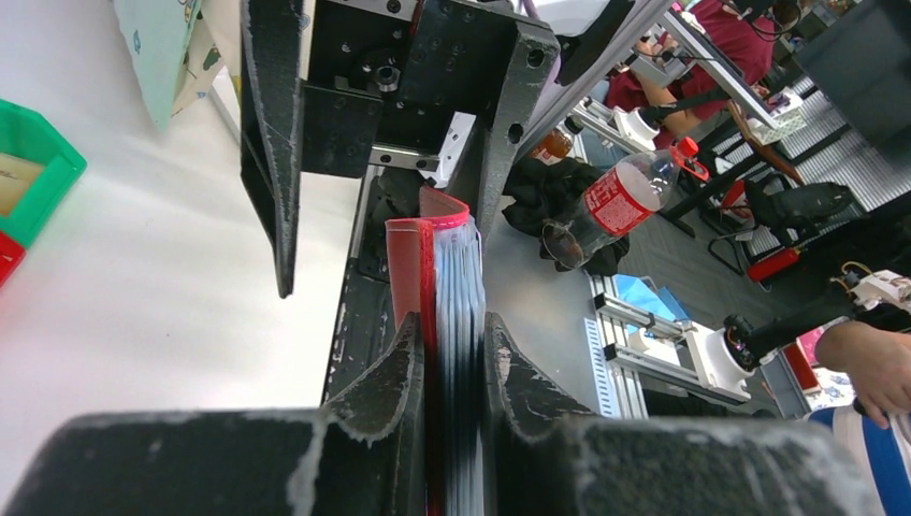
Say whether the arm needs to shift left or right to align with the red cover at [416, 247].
Left, that's it.
